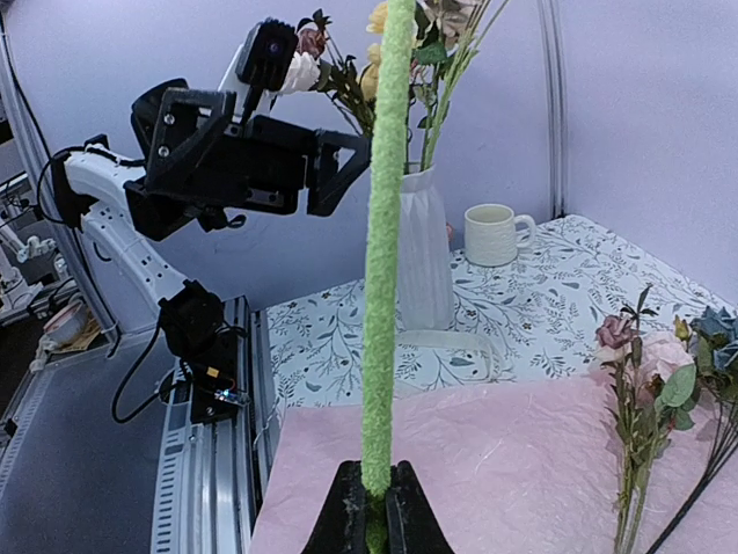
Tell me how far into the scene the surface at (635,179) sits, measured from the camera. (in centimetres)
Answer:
About 60 cm.
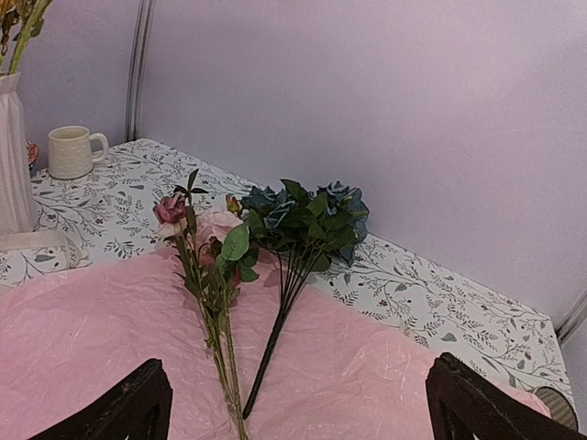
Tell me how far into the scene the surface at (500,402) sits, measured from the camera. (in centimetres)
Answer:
About 6 cm.
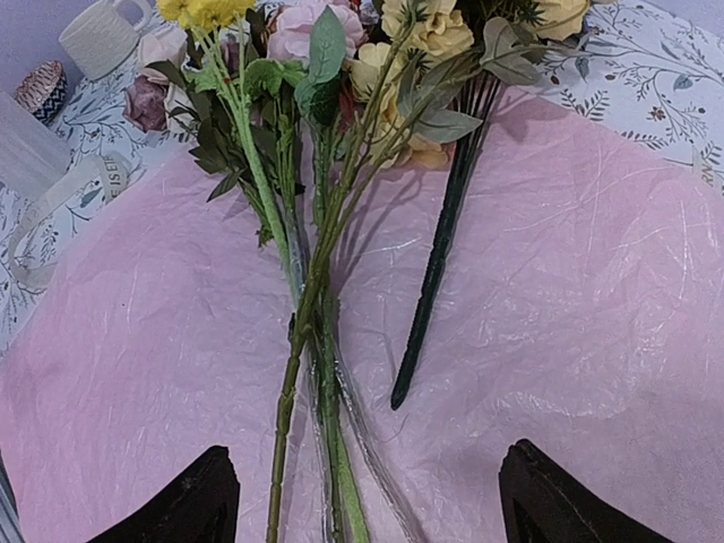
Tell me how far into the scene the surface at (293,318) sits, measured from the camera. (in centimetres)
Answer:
About 19 cm.
